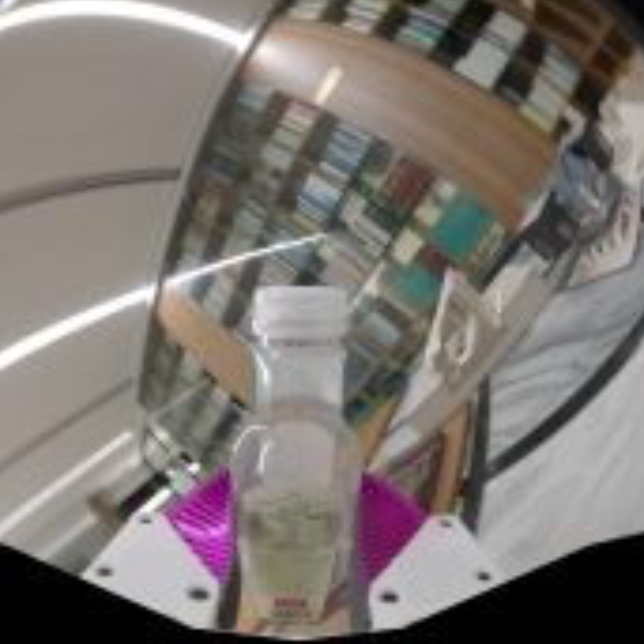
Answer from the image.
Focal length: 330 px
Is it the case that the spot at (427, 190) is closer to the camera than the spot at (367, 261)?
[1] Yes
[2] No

1

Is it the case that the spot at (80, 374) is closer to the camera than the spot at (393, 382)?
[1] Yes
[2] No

2

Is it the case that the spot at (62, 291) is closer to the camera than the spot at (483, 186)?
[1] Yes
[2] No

2

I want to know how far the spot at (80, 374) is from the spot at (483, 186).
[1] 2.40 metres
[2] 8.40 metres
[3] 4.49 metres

3

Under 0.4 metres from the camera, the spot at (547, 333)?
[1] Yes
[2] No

2

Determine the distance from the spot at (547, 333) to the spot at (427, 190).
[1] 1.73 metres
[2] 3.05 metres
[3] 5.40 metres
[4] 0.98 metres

1

